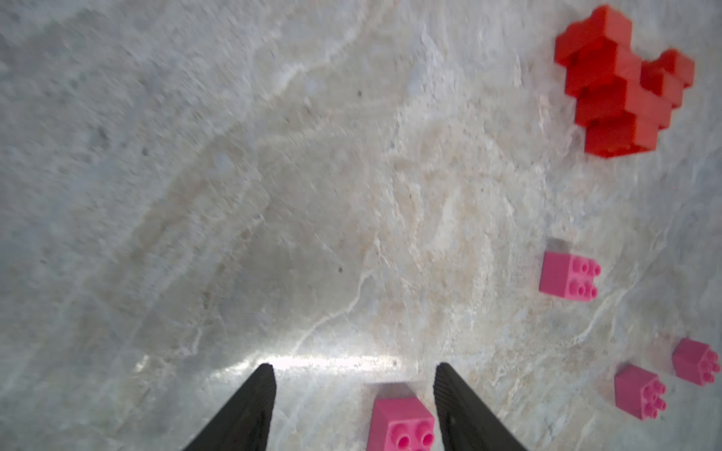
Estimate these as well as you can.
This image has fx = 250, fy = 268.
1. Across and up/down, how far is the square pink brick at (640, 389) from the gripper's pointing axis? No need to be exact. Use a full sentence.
To center the square pink brick at (640, 389) on the tool axis, the gripper moves 26cm right and 14cm down.
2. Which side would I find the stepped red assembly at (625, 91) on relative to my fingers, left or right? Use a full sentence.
For alignment with the stepped red assembly at (625, 91), the direction of travel is right.
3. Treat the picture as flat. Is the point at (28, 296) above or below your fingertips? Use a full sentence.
The point at (28, 296) appears above the fingertips in the picture.
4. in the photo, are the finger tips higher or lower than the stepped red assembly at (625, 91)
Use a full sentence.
In the photo, the finger tips appear lower than the stepped red assembly at (625, 91).
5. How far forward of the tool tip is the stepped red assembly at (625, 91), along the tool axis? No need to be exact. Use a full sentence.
For the fingertips to be even with the stepped red assembly at (625, 91), the arm must advance 14cm.
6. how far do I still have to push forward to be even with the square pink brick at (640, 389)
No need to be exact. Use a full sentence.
Along where the gripper points, the separation between its tips and the square pink brick at (640, 389) is 8cm.
